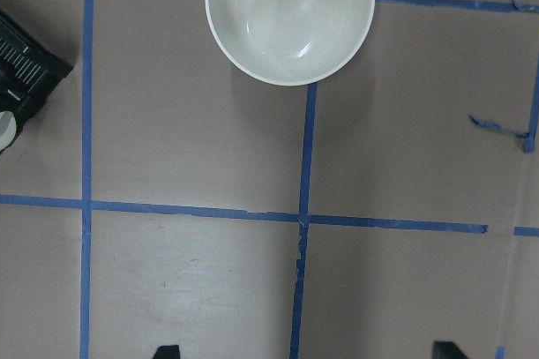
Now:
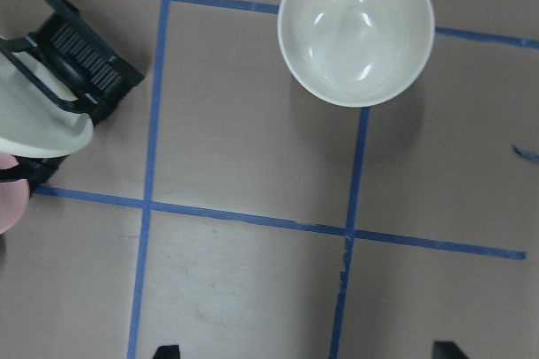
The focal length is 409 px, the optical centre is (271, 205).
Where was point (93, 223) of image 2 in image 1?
[30, 227]
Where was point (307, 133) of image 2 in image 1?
[251, 116]
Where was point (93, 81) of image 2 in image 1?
[17, 76]
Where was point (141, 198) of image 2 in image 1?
[80, 197]
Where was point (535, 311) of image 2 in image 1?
[501, 287]
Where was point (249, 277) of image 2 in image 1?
[201, 273]
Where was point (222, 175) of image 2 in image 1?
[165, 166]
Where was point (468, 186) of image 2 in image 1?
[425, 162]
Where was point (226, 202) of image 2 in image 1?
[171, 195]
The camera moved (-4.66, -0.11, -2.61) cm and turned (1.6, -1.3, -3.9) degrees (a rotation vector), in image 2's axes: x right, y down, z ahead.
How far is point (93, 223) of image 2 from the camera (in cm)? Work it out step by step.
Match in image 1: (30, 227)
Lens distortion: small
Corrected for the turn = (30, 227) rotated by (-1.6, 1.3, 3.9) degrees = (41, 222)
Disparity in x = 41 − 93 = -52 px
Pixels from centre = 41 − 271 = -230 px
Depth = (focal length × move right − pixels from centre × move ahead) / disparity = (409 × (-4.66) − (-230) × (-2.61)) / (-52) = (-1905.94 − 600.3) / (-52) = -2506.24 / (-52) = 48.2 cm
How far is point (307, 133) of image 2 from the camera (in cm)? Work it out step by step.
Match in image 1: (251, 116)
Lens distortion: small
Corrected for the turn = (251, 116) rotated by (-1.6, 1.3, 3.9) degrees = (266, 127)
Disparity in x = 266 − 307 = -41 px
Pixels from centre = 266 − 271 = -5 px
Depth = (focal length × move right − pixels from centre × move ahead) / disparity = (409 × (-4.66) − (-5) × (-2.61)) / (-41) = (-1905.94 − 13.05) / (-41) = -1918.99 / (-41) = 46.8 cm
